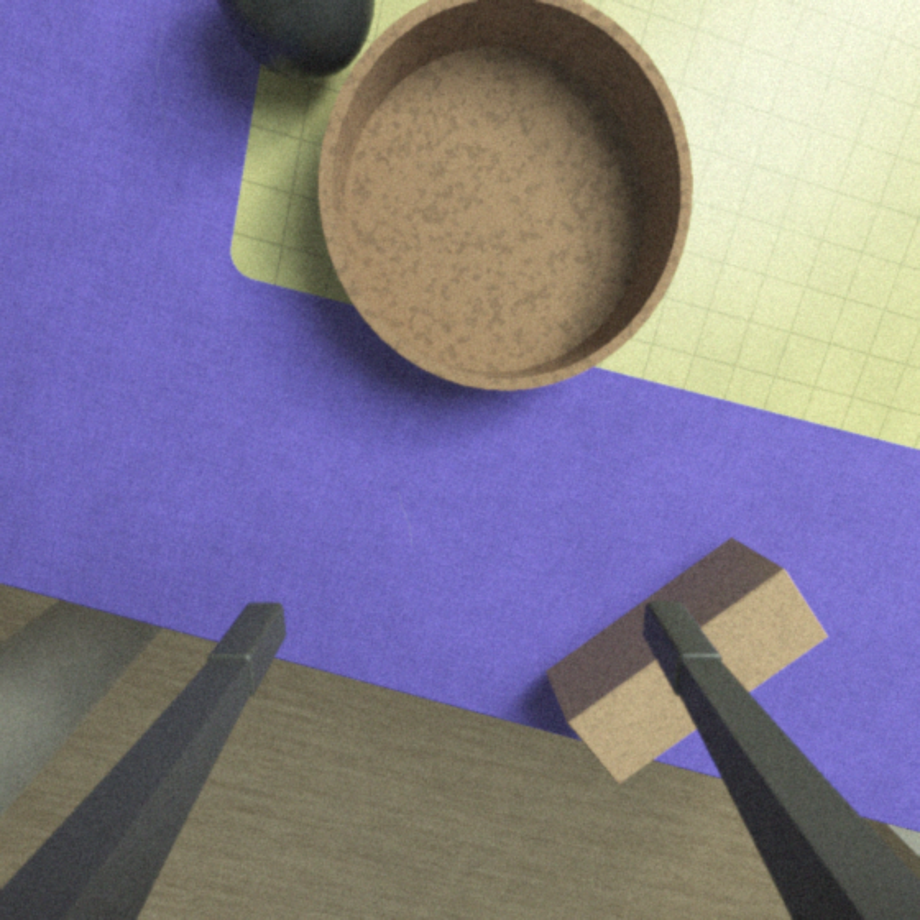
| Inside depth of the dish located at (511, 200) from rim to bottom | 3 cm |
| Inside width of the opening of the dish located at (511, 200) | 14 cm |
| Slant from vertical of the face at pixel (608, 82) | 3° |
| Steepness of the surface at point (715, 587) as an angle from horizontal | 90° |
